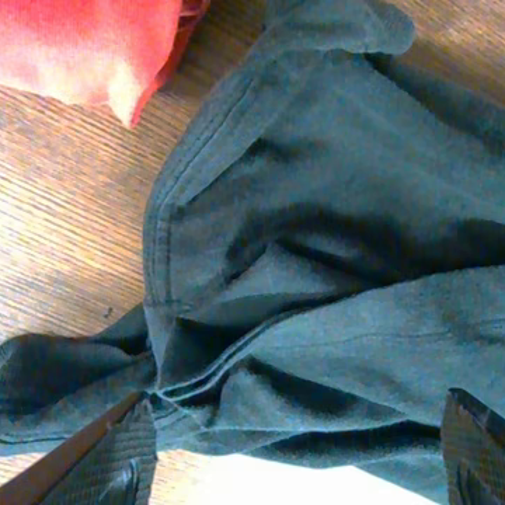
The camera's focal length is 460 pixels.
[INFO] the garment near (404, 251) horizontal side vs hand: Right.
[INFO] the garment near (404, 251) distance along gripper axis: 9.1 centimetres.
